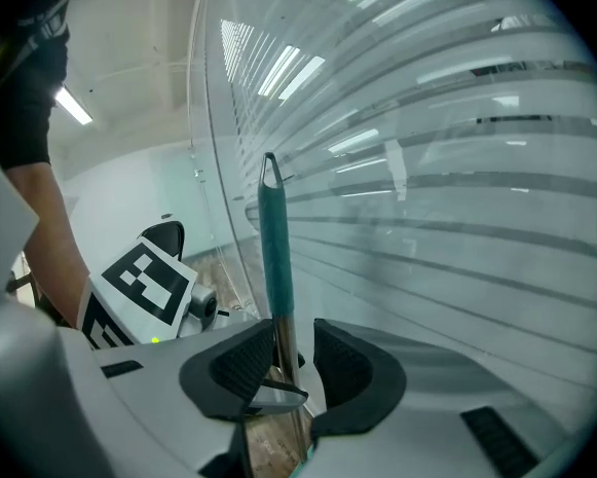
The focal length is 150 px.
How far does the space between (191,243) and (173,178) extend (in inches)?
55.42

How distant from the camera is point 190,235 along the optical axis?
9.460 ft

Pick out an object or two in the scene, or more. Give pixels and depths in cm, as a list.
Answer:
- teal grip (273,250): 9.3 cm

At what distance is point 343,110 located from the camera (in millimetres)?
88

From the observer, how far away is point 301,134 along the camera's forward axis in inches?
5.20

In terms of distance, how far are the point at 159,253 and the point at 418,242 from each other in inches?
7.32

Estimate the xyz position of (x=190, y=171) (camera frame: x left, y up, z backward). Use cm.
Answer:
(225.2, 144.3, -273.0)

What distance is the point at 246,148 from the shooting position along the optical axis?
258 millimetres

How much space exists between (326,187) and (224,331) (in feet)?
0.420

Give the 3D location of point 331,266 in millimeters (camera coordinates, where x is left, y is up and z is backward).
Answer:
(-33, -28, -152)

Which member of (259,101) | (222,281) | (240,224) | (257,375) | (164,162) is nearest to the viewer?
(257,375)

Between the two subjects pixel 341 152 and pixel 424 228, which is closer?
pixel 424 228

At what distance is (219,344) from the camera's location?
0.060m

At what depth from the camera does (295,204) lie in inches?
6.95

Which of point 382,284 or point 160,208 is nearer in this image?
point 382,284

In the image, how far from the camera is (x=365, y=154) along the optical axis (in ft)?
0.291

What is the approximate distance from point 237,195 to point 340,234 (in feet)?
0.995

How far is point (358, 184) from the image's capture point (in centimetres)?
10.1
